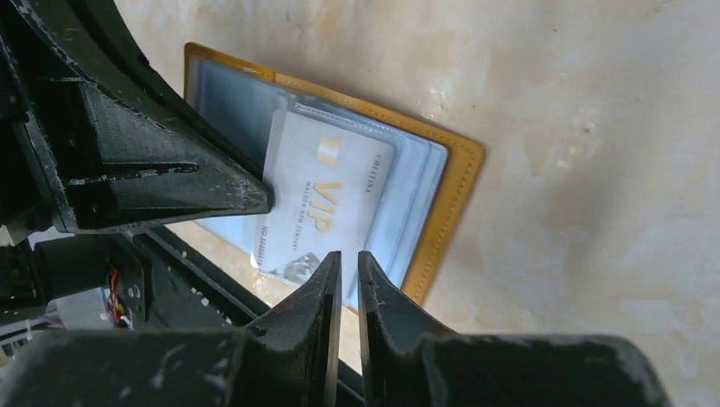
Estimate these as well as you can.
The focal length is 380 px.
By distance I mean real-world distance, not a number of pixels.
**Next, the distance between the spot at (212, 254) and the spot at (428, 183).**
20.2 cm

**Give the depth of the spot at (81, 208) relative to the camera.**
15.3 cm

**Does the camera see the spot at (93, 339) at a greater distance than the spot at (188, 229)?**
no

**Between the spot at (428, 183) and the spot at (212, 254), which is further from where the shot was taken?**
the spot at (212, 254)

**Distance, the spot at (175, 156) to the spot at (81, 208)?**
4.3 cm

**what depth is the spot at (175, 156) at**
15.8 cm

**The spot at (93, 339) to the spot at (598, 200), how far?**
13.6 cm

